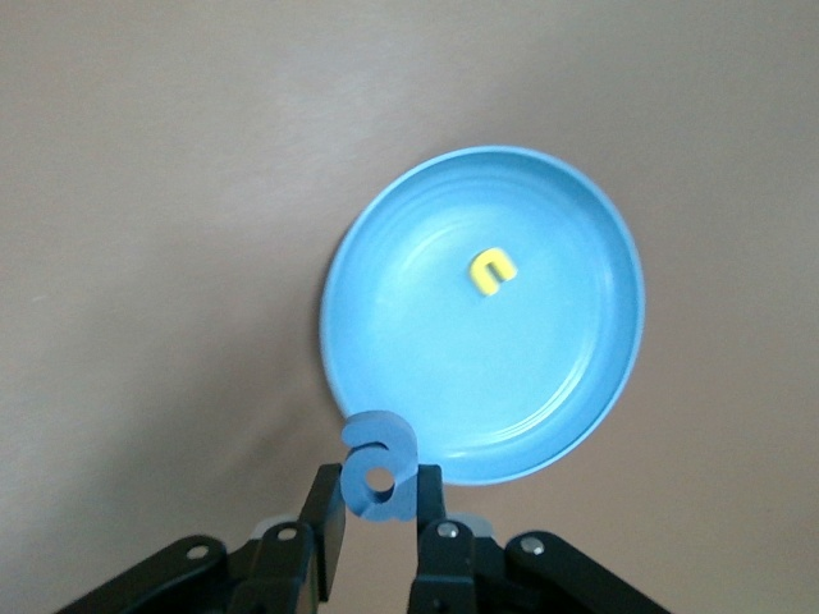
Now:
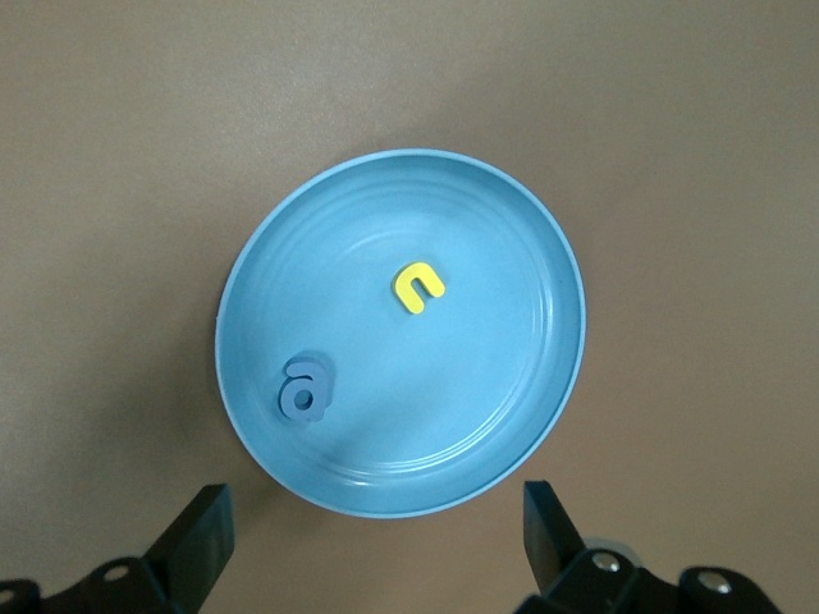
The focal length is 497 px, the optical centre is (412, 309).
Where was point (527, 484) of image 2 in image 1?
on the gripper
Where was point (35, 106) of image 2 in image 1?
[170, 128]
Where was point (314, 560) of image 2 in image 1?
[403, 534]
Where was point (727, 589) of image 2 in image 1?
on the gripper
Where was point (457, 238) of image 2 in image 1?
[523, 226]
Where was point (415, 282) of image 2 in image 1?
[488, 266]
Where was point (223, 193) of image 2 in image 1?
[321, 195]
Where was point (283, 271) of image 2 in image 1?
[374, 261]
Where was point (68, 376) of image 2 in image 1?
[191, 361]
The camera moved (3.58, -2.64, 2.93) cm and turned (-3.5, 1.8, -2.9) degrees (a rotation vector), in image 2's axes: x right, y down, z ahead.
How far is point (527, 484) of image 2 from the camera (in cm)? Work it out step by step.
Match in image 1: it moves with the camera, so can't triangulate
Estimated depth ~ 14.2 cm
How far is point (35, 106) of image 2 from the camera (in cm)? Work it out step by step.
Match in image 1: (170, 128)
Lens distortion: small
Corrected for the turn = (170, 128) rotated by (3.5, -1.8, 2.9) degrees = (155, 76)
Parallax in x = 155 - 35 = 120 px
Pixels from centre = 155 - 412 = -257 px
Depth = (focal length * move right - pixels from centre * move ahead) / parallax = (497 * 3.58 - (-257) * 2.93) / 120 = (1779.26 - (-753.01)) / 120 = 2532.27 / 120 = 21.1 cm
